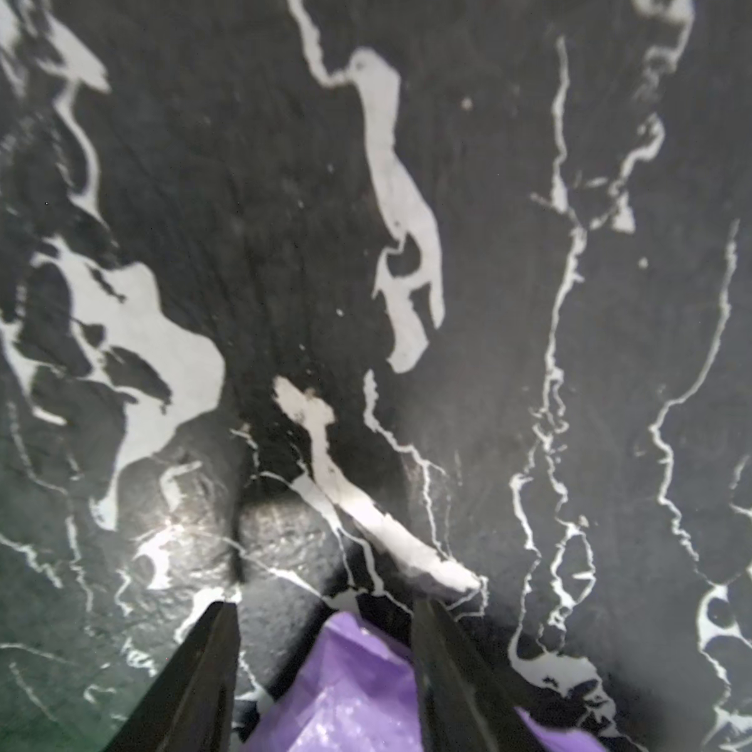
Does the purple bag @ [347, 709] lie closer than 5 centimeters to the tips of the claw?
Yes
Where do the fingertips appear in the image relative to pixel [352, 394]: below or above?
Below
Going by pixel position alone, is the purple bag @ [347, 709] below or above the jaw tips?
Below
